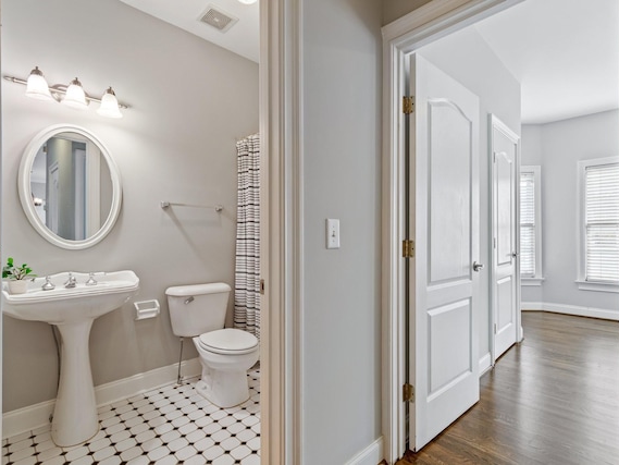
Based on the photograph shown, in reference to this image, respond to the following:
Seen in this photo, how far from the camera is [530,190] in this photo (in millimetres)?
5040

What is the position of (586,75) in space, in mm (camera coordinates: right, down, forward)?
(2942, -1662, 3475)

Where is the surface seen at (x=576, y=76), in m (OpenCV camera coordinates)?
(2.85, -1.66, 3.50)

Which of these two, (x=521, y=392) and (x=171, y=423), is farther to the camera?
(x=521, y=392)

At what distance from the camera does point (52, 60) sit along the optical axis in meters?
2.00

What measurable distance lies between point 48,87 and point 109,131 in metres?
0.39

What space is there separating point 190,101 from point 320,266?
6.45ft

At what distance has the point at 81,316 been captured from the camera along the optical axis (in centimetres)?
177

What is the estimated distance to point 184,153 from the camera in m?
2.56

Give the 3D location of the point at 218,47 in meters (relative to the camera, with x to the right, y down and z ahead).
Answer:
(-0.77, -1.55, 2.75)

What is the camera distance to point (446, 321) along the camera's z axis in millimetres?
1898

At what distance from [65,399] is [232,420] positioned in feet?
3.05

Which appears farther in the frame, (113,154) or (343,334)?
(113,154)

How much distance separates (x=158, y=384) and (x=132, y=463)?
81 cm

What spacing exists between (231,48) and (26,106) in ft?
5.11

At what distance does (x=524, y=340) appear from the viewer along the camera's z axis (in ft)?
11.8

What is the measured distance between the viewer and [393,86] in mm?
1624

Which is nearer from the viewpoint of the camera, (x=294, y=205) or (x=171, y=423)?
(x=294, y=205)

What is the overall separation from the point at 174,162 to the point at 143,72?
0.66m

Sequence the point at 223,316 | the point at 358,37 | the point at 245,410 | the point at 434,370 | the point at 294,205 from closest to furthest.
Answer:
the point at 294,205, the point at 358,37, the point at 434,370, the point at 245,410, the point at 223,316

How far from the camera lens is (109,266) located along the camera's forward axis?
2.20m

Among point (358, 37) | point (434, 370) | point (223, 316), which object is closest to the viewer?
point (358, 37)

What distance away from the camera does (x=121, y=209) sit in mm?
2264
